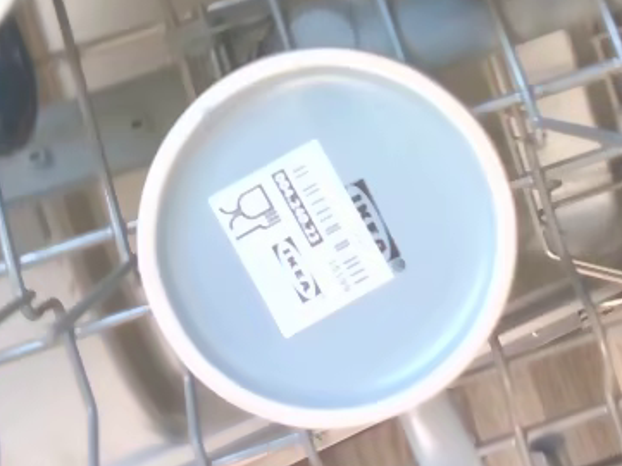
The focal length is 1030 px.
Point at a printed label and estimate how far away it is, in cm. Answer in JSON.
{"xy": [314, 258], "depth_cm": 20.7}
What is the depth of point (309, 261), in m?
0.207
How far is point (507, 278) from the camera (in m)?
0.205
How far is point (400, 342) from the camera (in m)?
0.207
